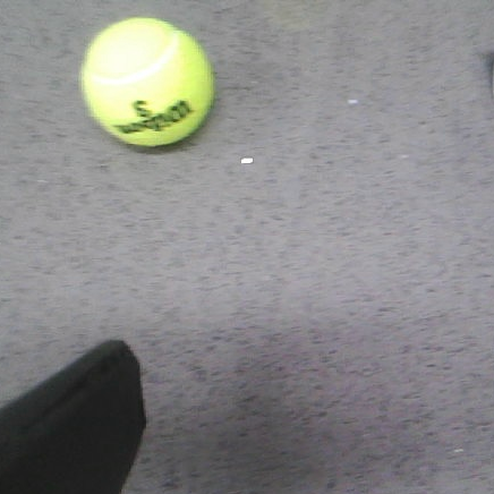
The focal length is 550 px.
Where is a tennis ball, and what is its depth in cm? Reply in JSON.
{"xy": [148, 91], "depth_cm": 28.5}
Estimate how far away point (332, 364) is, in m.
0.297
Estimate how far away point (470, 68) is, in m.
0.399
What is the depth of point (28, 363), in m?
0.274
